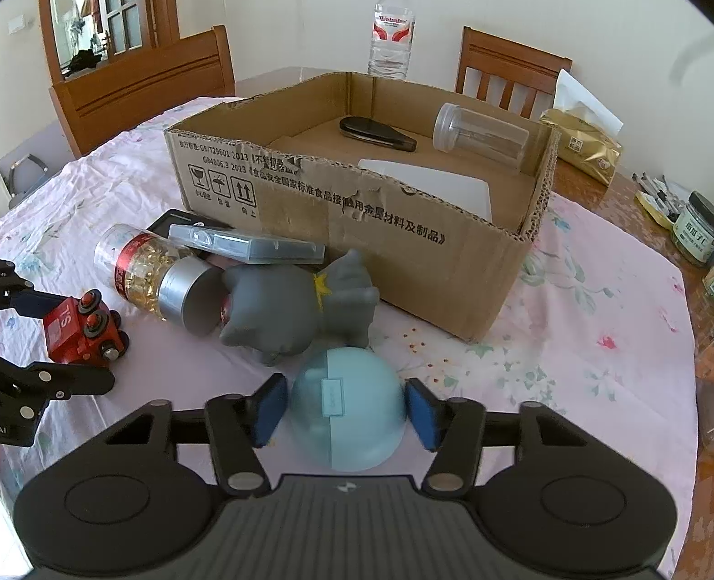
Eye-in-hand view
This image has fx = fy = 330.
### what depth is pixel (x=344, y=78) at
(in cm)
About 34.4cm.

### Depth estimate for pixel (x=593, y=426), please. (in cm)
About 14.7cm.

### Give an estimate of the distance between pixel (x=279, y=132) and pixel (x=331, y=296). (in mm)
About 230mm.

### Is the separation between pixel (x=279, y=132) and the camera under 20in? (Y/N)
Y.

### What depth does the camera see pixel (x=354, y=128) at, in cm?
About 31.9cm.

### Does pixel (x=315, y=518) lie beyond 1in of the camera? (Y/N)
Y.

